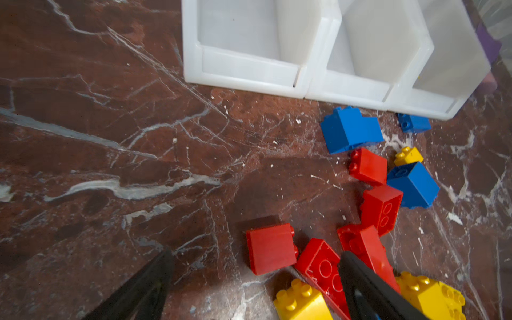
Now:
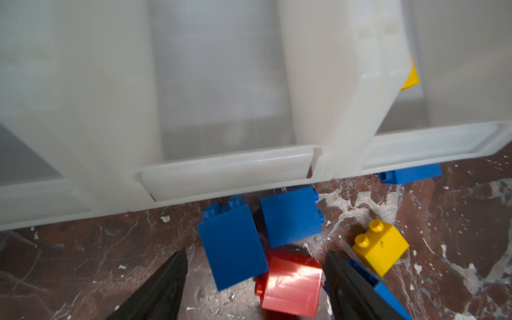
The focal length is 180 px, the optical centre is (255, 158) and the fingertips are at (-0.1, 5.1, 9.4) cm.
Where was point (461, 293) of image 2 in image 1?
[449, 201]
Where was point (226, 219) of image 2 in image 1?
[349, 112]
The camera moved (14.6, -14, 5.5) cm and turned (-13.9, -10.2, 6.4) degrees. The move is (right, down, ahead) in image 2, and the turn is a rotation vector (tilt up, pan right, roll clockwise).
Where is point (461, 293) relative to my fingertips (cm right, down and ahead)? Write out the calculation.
Match in image 1: (449, 201)
Lens distortion: small
Corrected for the turn = (449, 201) rotated by (13.9, 10.2, -6.4) degrees = (533, 133)
Shift in y = 133 - 293 = -160 px
Pixels from centre = 133 - 158 = -25 px
Depth = (focal length × move down - pixels from centre × move ahead) / shift = (180 × (-14) - (-25) × 5.5) / (-160) = (-2520 - (-137.5)) / (-160) = -2382.5 / (-160) = 14.9 cm
Right of the camera ≈ 17.2 cm
Down from the camera ≈ 10.5 cm
Offset = (right, down, depth) - fingertips = (17.2, 10.5, 14.9) - (-0.1, 5.1, 9.4) = (17.3, 5.4, 5.5) cm
If I closed now, would that point be between the fingertips? no
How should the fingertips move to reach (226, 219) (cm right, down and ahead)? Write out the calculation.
Match in image 1: (349, 112)
Lens distortion: small
Corrected for the turn = (349, 112) rotated by (13.9, 10.2, -6.4) degrees = (399, 36)
Shift in y = 36 - 219 = -183 px
Pixels from centre = 36 - 158 = -122 px
Depth = (focal length × move down - pixels from centre × move ahead) / shift = (180 × (-14) - (-122) × 5.5) / (-183) = (-2520 - (-671)) / (-183) = -1849 / (-183) = 10.1 cm
Right of the camera ≈ -1.6 cm
Down from the camera ≈ 3.2 cm
Offset = (right, down, depth) - fingertips = (-1.6, 3.2, 10.1) - (-0.1, 5.1, 9.4) = (-1.5, -1.9, 0.7) cm
If I closed now, would that point be between the fingertips? no
